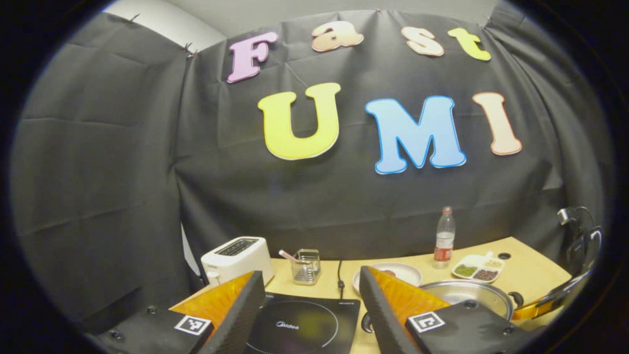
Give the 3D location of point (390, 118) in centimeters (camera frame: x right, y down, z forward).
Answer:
(29.2, -25.3, 70.8)

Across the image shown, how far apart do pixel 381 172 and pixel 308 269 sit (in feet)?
1.547

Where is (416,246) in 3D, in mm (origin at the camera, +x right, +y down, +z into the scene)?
(408, 305, 683)

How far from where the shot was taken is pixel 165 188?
790mm

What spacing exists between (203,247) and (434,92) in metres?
1.339

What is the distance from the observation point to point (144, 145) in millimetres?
712

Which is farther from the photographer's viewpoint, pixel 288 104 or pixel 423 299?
pixel 288 104

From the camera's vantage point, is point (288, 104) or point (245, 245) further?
point (288, 104)

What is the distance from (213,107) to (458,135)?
1.121 m

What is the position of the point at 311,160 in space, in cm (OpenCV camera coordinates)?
(-1.3, -7.3, 77.5)

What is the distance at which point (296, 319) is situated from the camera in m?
0.346

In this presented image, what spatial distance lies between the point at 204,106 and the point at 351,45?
80.0 cm

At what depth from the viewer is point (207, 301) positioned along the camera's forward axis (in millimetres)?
85

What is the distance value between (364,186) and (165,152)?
959 millimetres

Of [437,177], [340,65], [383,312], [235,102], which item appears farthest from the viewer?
[235,102]

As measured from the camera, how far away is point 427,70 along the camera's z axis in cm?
65.9

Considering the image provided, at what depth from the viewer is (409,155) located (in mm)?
702

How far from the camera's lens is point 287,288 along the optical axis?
573mm

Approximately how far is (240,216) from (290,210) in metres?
0.238

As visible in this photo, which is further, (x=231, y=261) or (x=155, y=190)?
(x=155, y=190)

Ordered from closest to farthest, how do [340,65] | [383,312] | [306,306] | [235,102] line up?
[383,312] < [306,306] < [340,65] < [235,102]

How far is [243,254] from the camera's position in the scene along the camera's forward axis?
0.524 meters

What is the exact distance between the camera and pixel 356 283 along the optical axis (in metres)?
0.536
